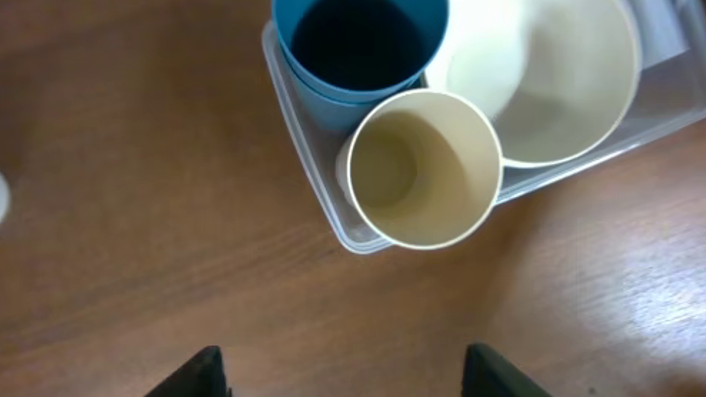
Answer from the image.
### In this picture, how far from the camera is the spot at 498,396?
The camera is 74 millimeters from the spot at 498,396.

### what depth is the spot at 383,209 at
408 millimeters.

### The spot at 420,234 — depth?
About 290 millimeters from the camera.

### Taking 200 millimeters as the threshold, is the spot at 157,56 beyond it from the camera? True or false?
True

### Which is further into the scene, the spot at 109,336 or the spot at 360,29?
I think the spot at 109,336.

### Determine the distance from the spot at 360,29 to the spot at 420,234.
169 millimeters or so.

### How far off is the spot at 440,270 from whoever took this picture?
It's roughly 437 millimeters from the lens.

